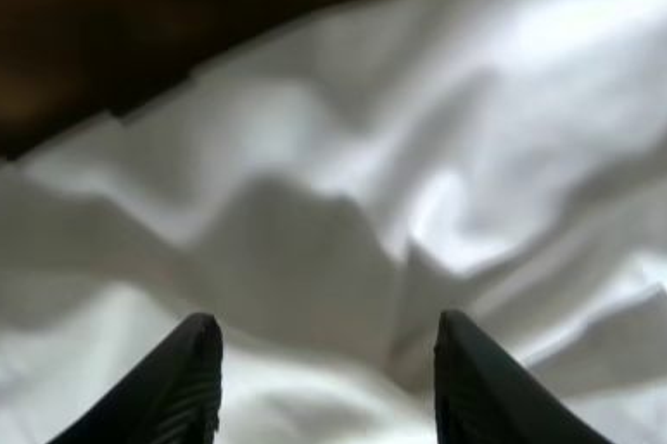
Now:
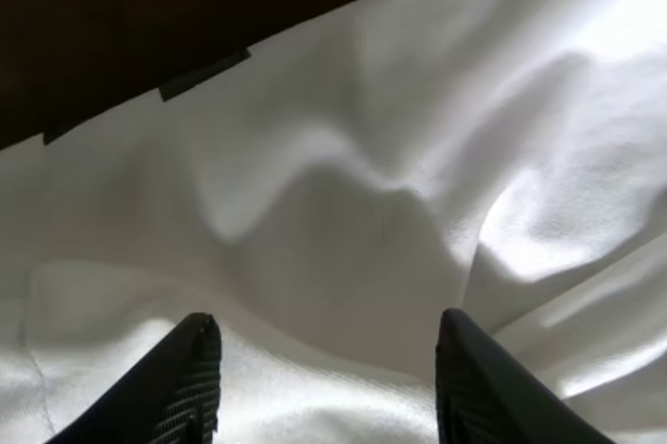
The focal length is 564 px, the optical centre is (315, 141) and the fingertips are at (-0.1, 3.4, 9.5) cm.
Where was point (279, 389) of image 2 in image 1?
[229, 379]
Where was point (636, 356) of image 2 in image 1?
[557, 332]
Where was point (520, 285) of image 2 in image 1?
[453, 278]
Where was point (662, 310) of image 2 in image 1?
[573, 291]
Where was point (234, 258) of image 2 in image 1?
[187, 264]
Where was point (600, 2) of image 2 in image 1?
[502, 21]
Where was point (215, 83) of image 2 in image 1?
[165, 109]
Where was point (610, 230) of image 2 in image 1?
[528, 225]
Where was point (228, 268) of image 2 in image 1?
[184, 268]
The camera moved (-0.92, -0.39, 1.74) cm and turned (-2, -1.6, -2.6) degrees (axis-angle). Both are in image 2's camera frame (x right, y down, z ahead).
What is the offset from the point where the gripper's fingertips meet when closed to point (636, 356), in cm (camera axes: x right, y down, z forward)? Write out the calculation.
In image 1: (557, 332)
Lens distortion: small
Without the rotation = (557, 332) rotated by (2, 1.6, 2.6) degrees = (564, 324)
Shift in x = 564 - 636 = -72 px
Pixels from centre = 564 - 315 = 249 px
Depth = (focal length * move right - pixels from centre * move ahead) / shift = (564 * (-0.92) - 249 * 1.74) / (-72) = (-518.88 - 433.26) / (-72) = -952.14 / (-72) = 13.2 cm
Right of the camera = (x - centre x) * depth / focal length = (636 - 315) * 13.2 / 564 = 7.5 cm
Down from the camera = (y - centre y) * depth / focal length = (356 - 141) * 13.2 / 564 = 5.0 cm
Offset = (right, down, depth) - fingertips = (7.5, 5.0, 13.2) - (-0.1, 3.4, 9.5) = (7.6, 1.6, 3.7) cm
Is that point where the fingertips would close? no
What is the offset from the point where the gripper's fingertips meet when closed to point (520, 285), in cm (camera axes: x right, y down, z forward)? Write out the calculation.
In image 1: (453, 278)
Lens distortion: small
Without the rotation = (453, 278) rotated by (2, 1.6, 2.6) degrees = (463, 265)
Shift in x = 463 - 520 = -57 px
Pixels from centre = 463 - 315 = 148 px
Depth = (focal length * move right - pixels from centre * move ahead) / shift = (564 * (-0.92) - 148 * 1.74) / (-57) = (-518.88 - 257.52) / (-57) = -776.4 / (-57) = 13.6 cm
Right of the camera = (x - centre x) * depth / focal length = (520 - 315) * 13.6 / 564 = 4.9 cm
Down from the camera = (y - centre y) * depth / focal length = (285 - 141) * 13.6 / 564 = 3.5 cm
Offset = (right, down, depth) - fingertips = (4.9, 3.5, 13.6) - (-0.1, 3.4, 9.5) = (5.0, 0.1, 4.1) cm
Is that point where the fingertips would close? no
